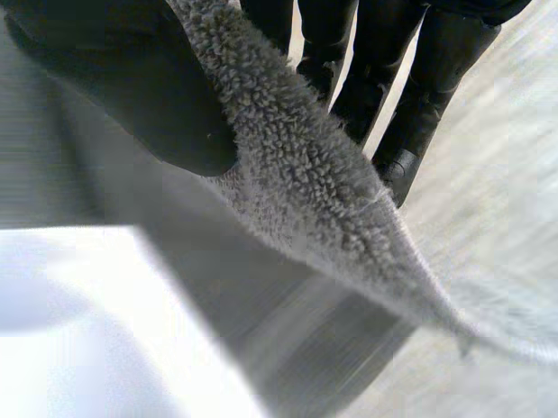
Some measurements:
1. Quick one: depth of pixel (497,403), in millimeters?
That's 482 mm.
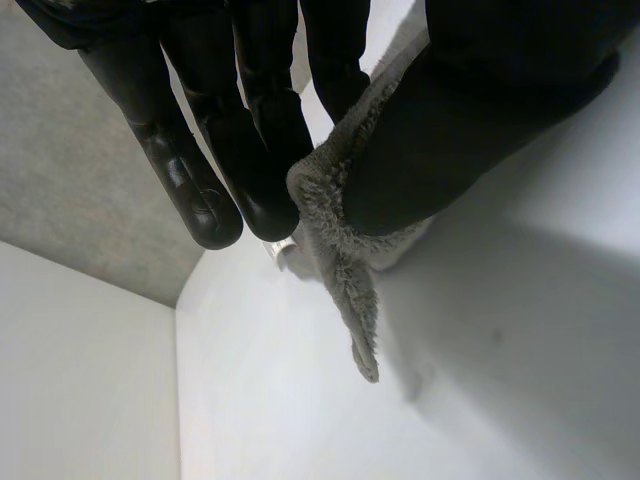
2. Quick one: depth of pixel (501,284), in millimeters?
That's 202 mm.
